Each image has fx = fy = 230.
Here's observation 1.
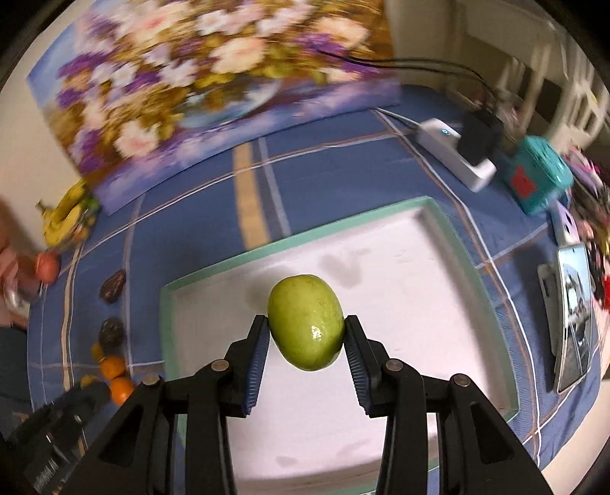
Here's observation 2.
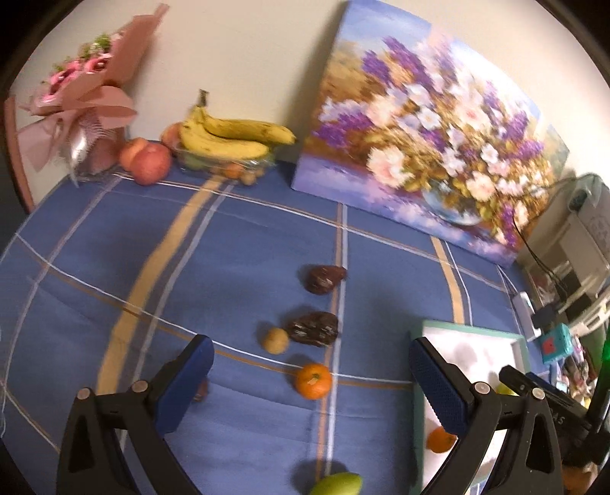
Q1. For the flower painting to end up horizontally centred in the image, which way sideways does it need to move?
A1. left

